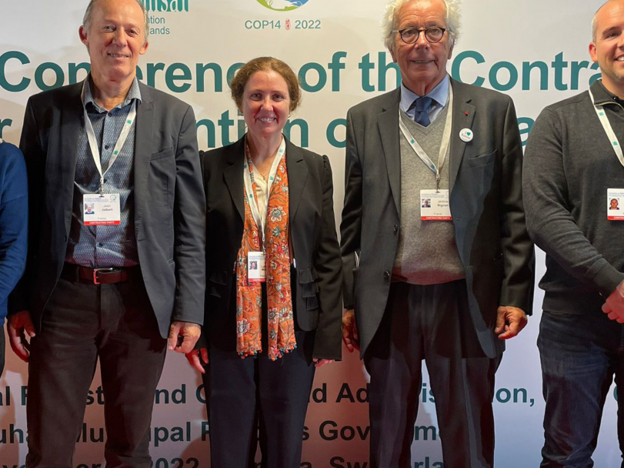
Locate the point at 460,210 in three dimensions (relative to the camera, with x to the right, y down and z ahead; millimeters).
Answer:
(532, -85, 2313)

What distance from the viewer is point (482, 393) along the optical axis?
7.88 feet

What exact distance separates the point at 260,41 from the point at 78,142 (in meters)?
1.10

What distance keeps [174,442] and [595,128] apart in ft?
7.51

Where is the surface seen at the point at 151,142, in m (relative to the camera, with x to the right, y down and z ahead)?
(-0.57, -0.32, 2.23)

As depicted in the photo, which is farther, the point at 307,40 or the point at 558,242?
the point at 307,40

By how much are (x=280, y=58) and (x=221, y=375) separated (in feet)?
4.83

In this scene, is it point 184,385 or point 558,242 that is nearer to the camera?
point 558,242

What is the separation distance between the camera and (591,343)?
229 cm

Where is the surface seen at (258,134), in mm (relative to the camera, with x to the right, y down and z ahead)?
(-202, -377, 2390)

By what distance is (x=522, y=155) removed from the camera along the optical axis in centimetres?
250

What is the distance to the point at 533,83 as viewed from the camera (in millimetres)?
3042

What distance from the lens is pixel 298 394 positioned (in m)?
2.42

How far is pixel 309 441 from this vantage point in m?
3.10

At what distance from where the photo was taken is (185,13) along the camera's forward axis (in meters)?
2.88

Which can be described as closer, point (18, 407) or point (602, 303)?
point (602, 303)

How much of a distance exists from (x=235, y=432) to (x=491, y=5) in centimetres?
221

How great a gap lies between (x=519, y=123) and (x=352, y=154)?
102 cm

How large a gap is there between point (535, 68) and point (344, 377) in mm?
1720

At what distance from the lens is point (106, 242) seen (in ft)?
7.09

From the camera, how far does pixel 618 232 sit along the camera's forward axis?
224 cm
